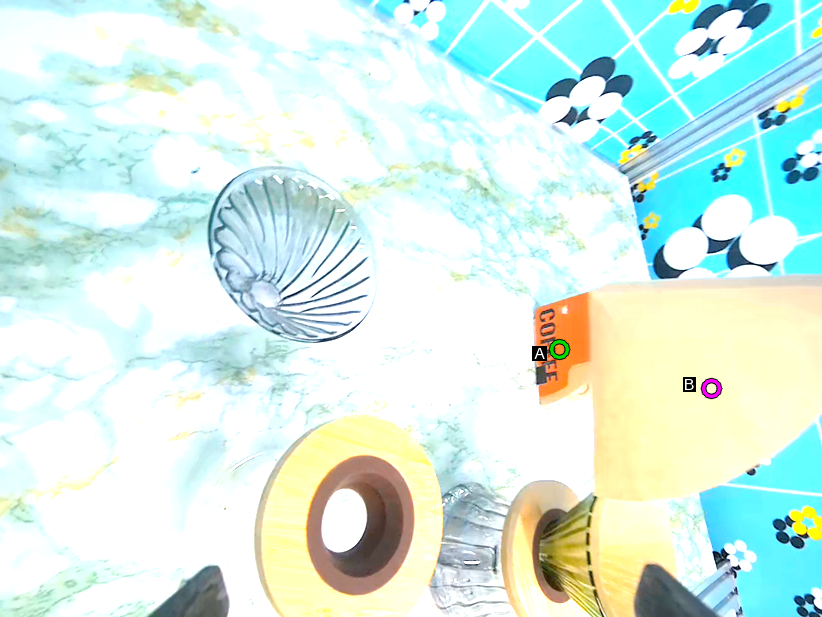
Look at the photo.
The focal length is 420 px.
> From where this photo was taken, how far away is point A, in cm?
50.0 cm
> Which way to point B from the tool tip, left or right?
right
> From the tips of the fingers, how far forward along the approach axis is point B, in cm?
8.7 cm
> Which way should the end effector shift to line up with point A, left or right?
right
